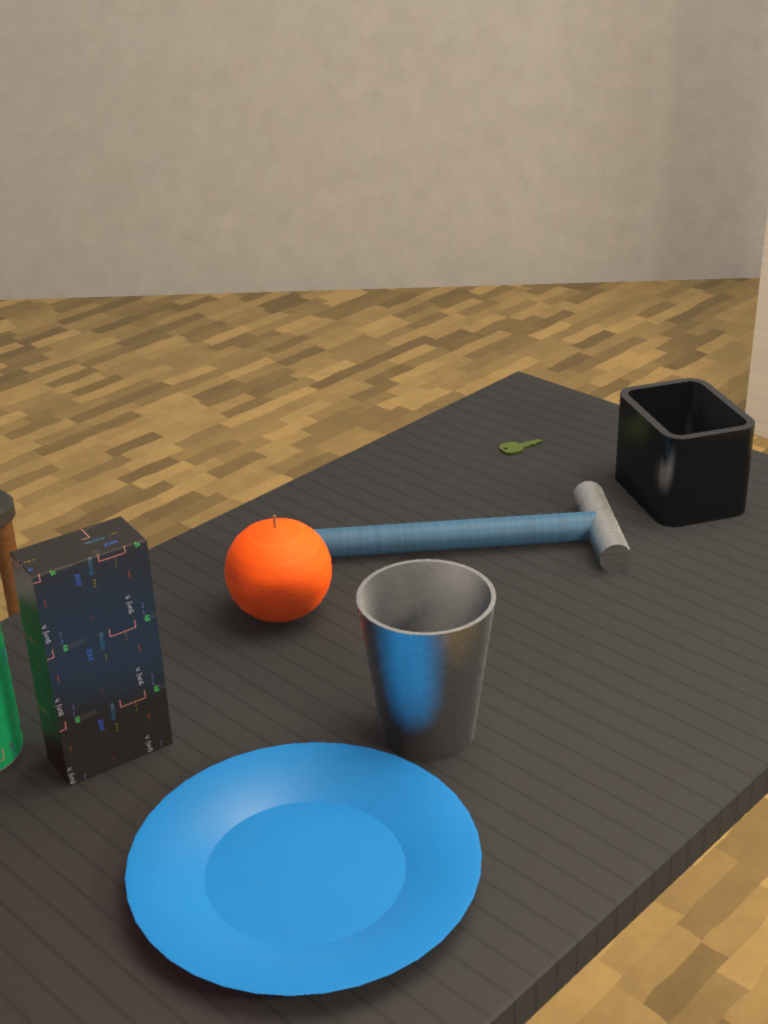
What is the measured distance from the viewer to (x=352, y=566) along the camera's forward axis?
3.791 feet

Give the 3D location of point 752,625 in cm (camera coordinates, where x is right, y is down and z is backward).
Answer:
(28.3, 8.7, -106.4)

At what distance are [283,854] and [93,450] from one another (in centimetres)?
227.5

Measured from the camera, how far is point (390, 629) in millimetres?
874

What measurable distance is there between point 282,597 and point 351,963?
33.9 cm

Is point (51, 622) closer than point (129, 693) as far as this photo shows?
Yes

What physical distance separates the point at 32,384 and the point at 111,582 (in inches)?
102.00

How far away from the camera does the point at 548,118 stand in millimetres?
3637

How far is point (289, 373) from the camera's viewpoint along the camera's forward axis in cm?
336.6

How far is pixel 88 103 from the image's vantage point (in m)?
3.61

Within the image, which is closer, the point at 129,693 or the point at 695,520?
the point at 129,693

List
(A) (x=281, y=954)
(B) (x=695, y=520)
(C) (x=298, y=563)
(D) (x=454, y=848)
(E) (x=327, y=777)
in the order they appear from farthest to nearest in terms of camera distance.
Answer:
1. (B) (x=695, y=520)
2. (C) (x=298, y=563)
3. (E) (x=327, y=777)
4. (D) (x=454, y=848)
5. (A) (x=281, y=954)

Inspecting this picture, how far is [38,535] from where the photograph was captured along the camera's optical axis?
2.71 metres

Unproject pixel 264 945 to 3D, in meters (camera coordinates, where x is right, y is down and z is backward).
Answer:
(-0.068, 0.247, -0.788)

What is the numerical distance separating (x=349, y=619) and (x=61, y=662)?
0.28 meters

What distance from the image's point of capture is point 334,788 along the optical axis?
90.1 centimetres

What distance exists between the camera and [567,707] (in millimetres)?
981
